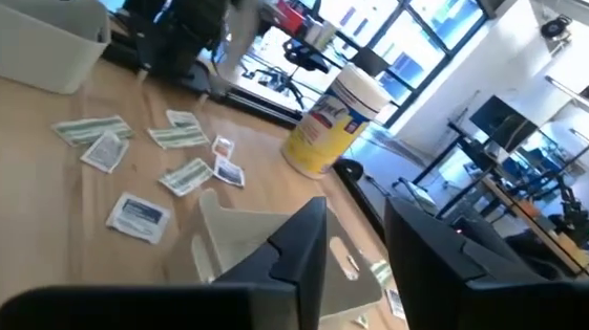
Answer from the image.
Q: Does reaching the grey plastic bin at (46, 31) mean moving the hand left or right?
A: Left.
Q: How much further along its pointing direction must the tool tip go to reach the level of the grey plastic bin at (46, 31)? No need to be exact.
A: 0.27 metres.
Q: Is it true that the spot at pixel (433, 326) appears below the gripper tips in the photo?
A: Yes.
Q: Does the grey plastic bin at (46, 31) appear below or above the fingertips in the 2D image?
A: Above.
